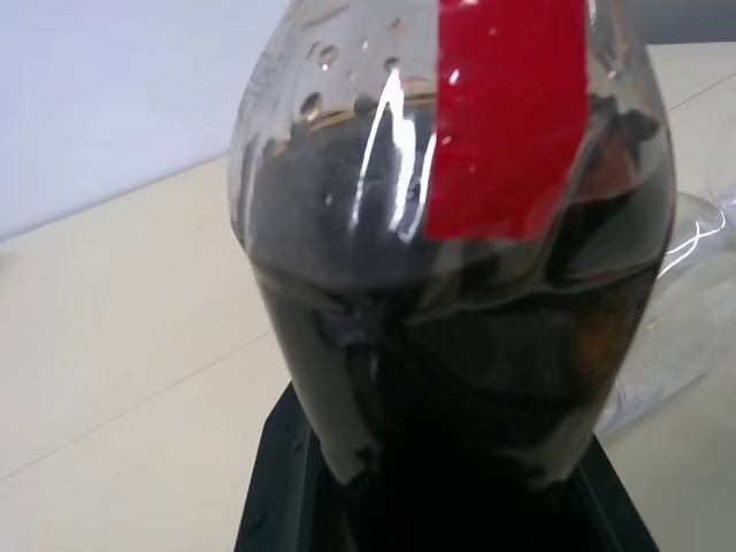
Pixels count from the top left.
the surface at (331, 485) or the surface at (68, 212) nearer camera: surface at (331, 485)
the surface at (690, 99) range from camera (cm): 39.4
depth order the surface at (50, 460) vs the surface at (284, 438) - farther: surface at (50, 460)
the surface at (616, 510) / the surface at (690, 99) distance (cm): 45.6
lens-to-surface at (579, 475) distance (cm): 6.6
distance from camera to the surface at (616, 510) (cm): 6.3
